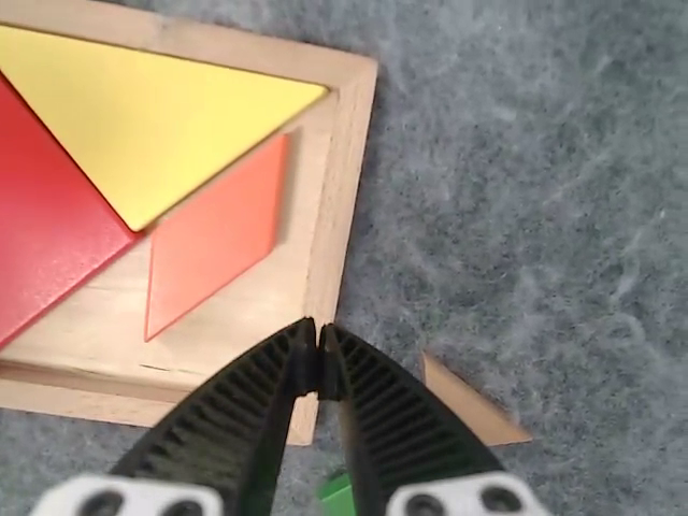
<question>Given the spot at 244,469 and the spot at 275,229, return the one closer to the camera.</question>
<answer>the spot at 244,469</answer>
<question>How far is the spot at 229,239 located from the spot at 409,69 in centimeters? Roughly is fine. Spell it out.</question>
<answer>eight centimetres</answer>
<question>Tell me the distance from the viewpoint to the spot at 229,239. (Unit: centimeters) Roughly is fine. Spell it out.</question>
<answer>fifteen centimetres</answer>
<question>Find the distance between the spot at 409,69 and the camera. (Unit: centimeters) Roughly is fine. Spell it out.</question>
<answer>fifteen centimetres</answer>
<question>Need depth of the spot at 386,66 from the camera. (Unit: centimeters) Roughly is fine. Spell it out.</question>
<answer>fifteen centimetres</answer>
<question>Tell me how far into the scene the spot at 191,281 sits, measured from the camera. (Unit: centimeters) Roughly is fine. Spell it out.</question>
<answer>fifteen centimetres</answer>
